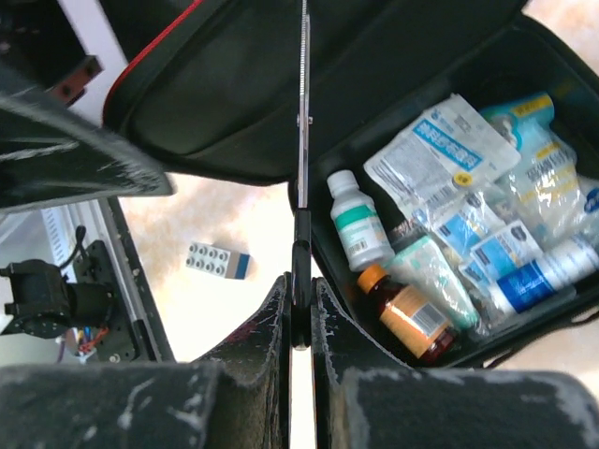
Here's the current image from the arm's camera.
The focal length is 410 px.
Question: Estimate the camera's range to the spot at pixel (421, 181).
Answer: around 38.8 cm

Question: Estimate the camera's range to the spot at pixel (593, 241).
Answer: around 29.8 cm

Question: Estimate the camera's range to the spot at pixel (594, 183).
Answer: around 31.7 cm

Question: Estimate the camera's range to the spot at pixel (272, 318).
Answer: around 10.0 cm

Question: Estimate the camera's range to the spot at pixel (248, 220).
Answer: around 51.4 cm

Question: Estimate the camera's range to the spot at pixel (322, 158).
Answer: around 39.3 cm

